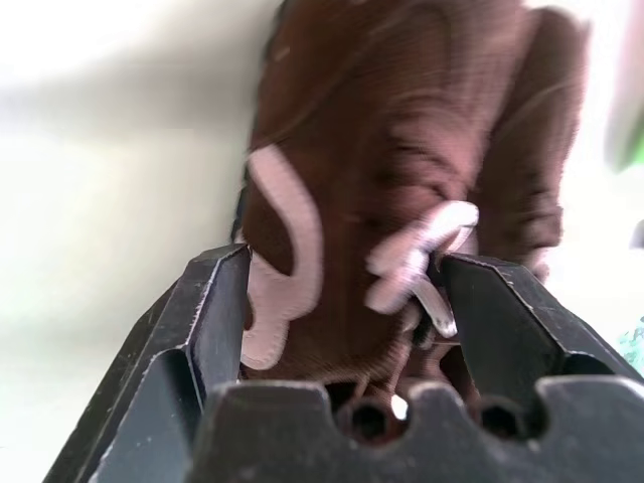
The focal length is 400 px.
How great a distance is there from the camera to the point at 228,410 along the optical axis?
51mm

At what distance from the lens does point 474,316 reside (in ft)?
0.281

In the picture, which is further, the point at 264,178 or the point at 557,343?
the point at 264,178

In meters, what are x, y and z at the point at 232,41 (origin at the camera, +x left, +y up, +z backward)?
(0.024, 0.058, -0.116)

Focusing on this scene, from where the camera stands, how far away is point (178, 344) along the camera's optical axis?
0.061m

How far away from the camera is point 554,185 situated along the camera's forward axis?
0.114 meters

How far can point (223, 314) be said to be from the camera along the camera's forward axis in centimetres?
7.7

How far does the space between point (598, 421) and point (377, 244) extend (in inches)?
2.14

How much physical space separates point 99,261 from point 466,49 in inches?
4.86

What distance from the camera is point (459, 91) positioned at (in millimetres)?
90

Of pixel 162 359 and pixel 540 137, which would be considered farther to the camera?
pixel 540 137

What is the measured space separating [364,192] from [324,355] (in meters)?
0.046

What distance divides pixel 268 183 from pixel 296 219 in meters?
0.012

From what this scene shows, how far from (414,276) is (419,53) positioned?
0.051 m

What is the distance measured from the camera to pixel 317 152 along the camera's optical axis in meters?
0.099

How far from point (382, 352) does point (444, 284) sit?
0.023 metres

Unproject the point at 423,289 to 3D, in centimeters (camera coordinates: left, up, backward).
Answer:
(-2.6, -1.2, -9.6)

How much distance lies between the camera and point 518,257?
0.119 metres

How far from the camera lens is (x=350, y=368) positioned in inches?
4.15

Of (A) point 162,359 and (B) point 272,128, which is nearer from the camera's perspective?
(A) point 162,359

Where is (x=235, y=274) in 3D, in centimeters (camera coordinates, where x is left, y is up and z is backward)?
(1.9, -0.8, -9.4)
